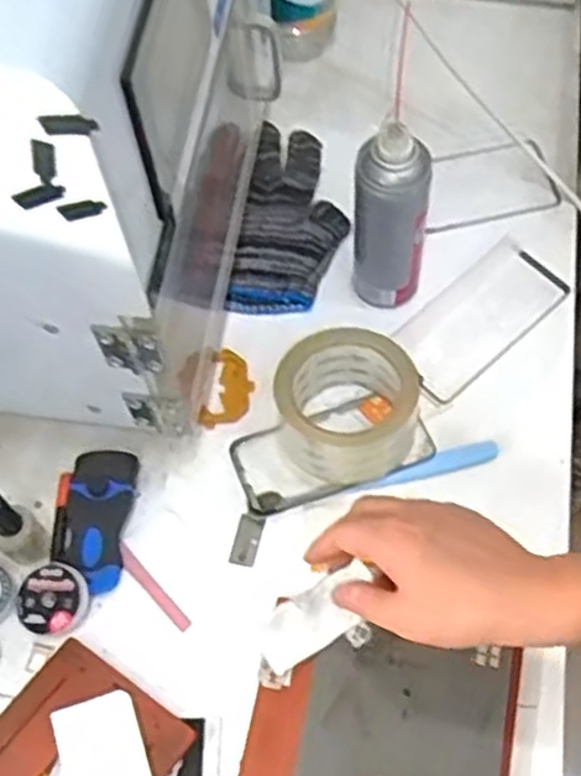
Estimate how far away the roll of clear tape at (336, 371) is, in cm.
62.3
